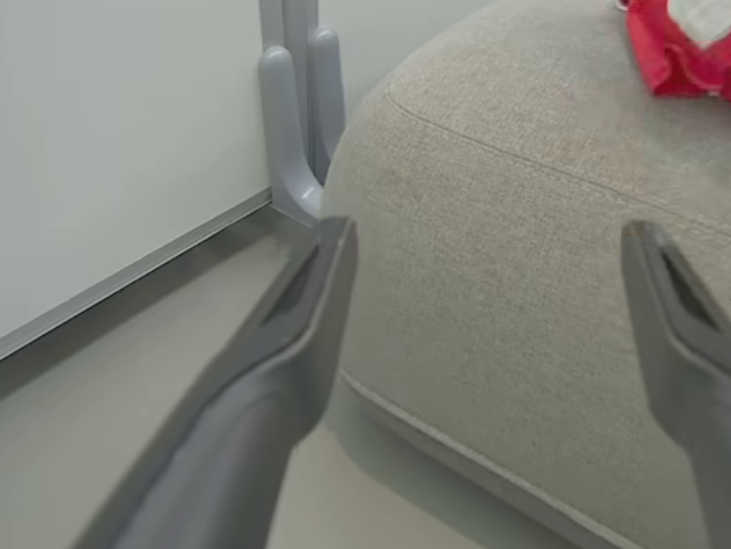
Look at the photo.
Which one is deeper in the image, the surface at 228,179 or the surface at 210,48?
(A) the surface at 210,48
(B) the surface at 228,179
B
Figure out the depth difference between the surface at 251,246 and the closer surface at 589,490
(A) 15.3 in
(B) 10.5 in
A
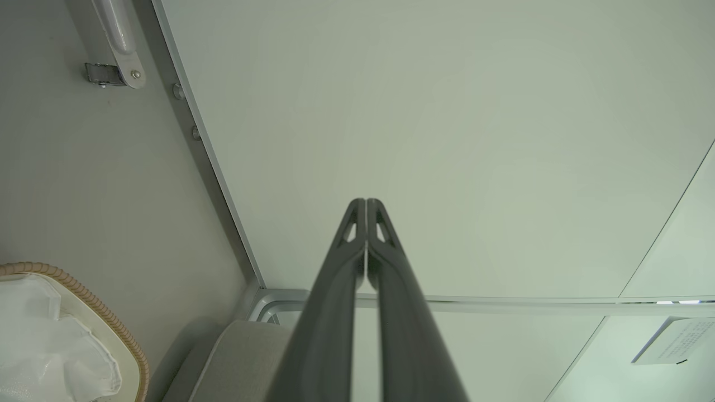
Which one is deeper in the image, the surface at 467,221 or the surface at 509,386?
(A) the surface at 509,386
(B) the surface at 467,221
A
Figure out the depth difference between the surface at 299,215 and the closer surface at 591,39
(A) 11.2 in
(B) 18.8 in
A
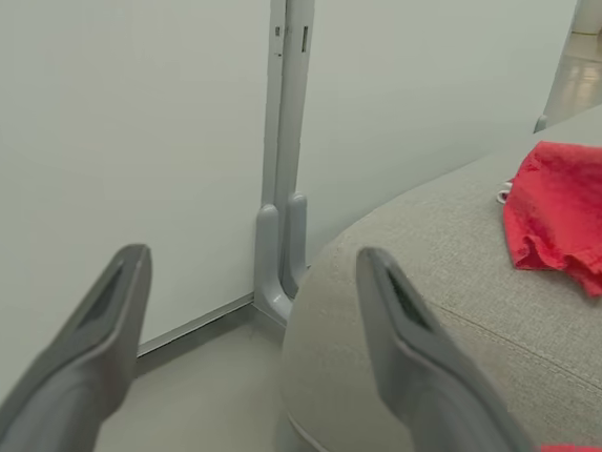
Which one is deeper in the image, the surface at 476,212 or the surface at 544,279?
(A) the surface at 544,279
(B) the surface at 476,212
B
Figure out the depth difference between the surface at 234,336 and the closer surface at 546,410
(A) 37.3 in
(B) 18.7 in
B
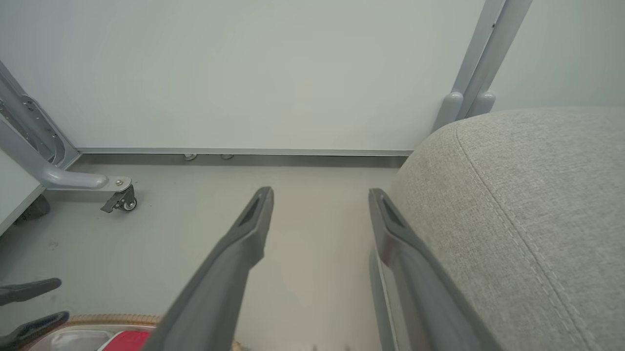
Which one is deeper in the image, the surface at 369,76 or the surface at 342,331?
(A) the surface at 342,331
(B) the surface at 369,76
B
